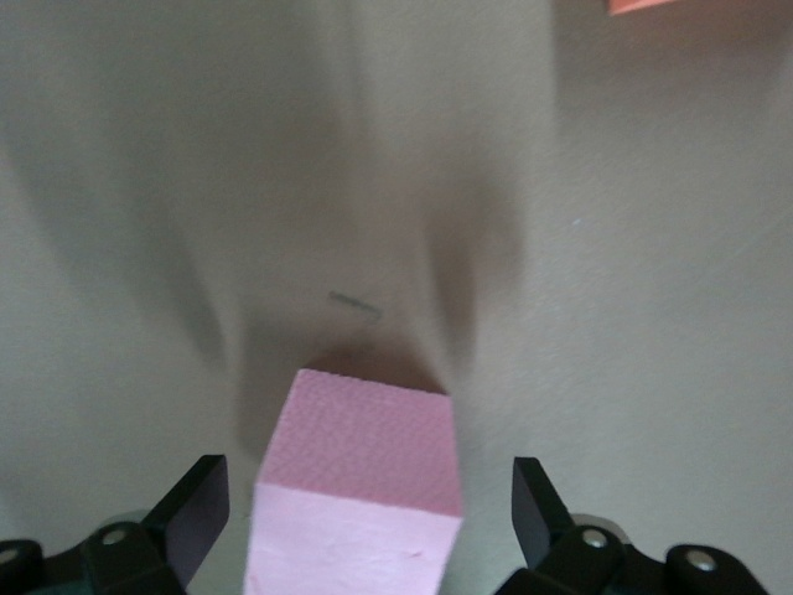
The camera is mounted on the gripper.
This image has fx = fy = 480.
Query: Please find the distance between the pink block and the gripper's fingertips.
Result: 3 cm
